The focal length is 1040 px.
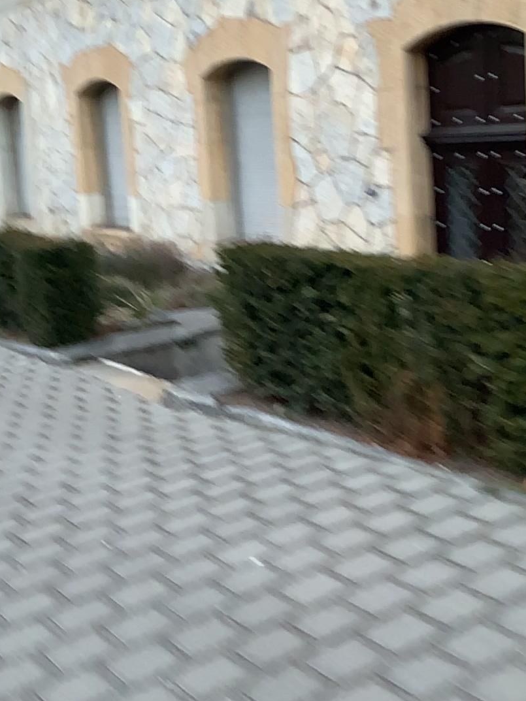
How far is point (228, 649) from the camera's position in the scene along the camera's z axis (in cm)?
298

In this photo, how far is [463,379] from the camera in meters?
4.21

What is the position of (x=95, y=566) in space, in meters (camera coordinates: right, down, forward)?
(-0.57, 0.73, 3.66)

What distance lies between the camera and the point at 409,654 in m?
2.83

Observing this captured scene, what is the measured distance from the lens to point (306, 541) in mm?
3639

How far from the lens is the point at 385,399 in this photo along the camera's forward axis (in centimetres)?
461

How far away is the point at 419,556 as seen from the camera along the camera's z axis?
3.43m

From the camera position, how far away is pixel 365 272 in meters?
4.62

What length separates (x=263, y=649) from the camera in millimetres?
2957

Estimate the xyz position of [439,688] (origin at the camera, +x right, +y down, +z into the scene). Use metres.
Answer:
(0.43, 0.82, 2.65)

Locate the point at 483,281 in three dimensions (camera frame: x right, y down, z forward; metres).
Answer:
(0.85, -0.27, 4.04)

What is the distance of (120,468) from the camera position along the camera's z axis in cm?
471
